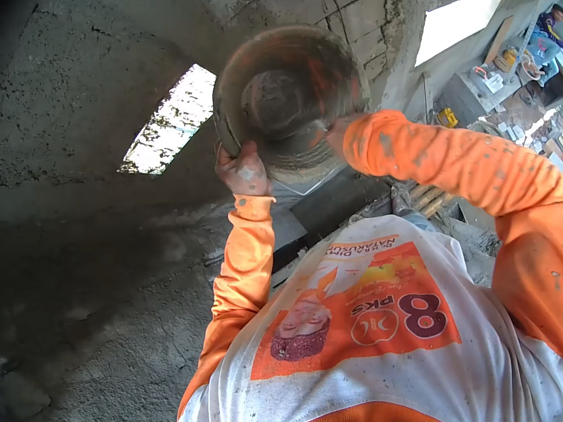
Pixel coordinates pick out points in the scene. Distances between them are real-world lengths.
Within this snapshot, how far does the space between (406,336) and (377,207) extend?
44.78 inches

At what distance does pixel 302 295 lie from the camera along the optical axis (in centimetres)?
25.9

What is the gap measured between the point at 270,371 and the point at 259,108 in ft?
1.53

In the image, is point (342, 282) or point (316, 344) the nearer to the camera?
point (316, 344)

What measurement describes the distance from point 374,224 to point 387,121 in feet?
0.72

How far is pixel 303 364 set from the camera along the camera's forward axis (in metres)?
0.16

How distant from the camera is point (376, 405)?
10.2 cm

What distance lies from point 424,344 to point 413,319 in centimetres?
2.7

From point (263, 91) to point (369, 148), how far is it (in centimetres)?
30.7

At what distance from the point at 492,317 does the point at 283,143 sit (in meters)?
0.45

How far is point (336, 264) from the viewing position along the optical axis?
12.72 inches

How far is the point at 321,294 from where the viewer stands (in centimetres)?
25.8

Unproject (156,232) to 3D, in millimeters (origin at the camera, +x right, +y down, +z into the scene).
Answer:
(-623, 100, 1085)

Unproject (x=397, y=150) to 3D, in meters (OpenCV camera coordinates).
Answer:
(0.118, -0.064, 0.224)

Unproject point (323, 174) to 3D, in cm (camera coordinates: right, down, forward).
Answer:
(6.9, -6.0, 39.4)

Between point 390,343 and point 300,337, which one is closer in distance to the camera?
point 390,343

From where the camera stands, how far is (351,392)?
0.400ft

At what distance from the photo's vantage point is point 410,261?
10.53 inches

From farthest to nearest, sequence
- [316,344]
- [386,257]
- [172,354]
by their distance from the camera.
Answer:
[172,354] → [386,257] → [316,344]

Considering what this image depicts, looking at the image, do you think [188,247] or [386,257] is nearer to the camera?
[386,257]

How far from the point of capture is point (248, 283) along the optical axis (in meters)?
0.36

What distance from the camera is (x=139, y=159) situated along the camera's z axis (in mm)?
601

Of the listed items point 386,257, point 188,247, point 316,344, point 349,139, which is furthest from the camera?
point 188,247
